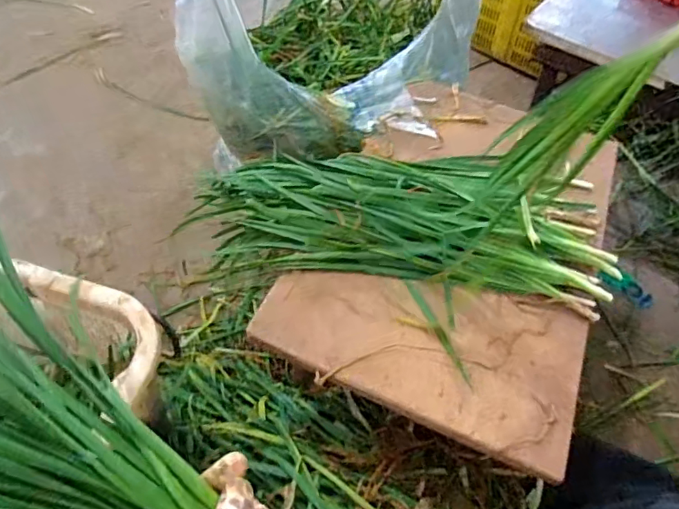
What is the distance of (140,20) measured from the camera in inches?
58.44

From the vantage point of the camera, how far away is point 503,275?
1.947ft

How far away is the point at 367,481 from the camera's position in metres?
0.582

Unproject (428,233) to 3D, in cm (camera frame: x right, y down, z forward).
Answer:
(10.5, -2.5, 59.8)

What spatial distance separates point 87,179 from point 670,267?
129.2 cm

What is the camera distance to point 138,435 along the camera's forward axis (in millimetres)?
304

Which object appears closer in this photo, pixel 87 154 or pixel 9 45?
pixel 87 154

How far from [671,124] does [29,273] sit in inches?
55.36

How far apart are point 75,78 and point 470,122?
3.488 feet

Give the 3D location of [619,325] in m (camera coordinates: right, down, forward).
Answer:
(0.556, 0.141, 1.009)

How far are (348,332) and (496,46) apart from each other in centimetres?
123.7

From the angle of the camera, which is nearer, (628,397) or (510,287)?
(510,287)

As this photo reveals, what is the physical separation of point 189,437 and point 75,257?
0.501 meters

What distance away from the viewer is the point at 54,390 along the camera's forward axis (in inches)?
11.73

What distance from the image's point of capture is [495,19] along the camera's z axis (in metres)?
1.422

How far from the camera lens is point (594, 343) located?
99.2cm

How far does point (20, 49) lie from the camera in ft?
4.492

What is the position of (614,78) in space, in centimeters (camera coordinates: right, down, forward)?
(17.8, -11.4, 32.9)

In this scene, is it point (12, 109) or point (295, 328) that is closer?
point (295, 328)

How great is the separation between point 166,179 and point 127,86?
14.70 inches

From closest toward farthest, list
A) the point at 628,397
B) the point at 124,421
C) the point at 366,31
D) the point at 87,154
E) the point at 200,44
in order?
the point at 124,421 < the point at 200,44 < the point at 628,397 < the point at 366,31 < the point at 87,154

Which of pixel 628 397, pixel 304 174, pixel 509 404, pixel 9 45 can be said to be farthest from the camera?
pixel 9 45

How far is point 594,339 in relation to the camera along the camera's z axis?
3.269ft
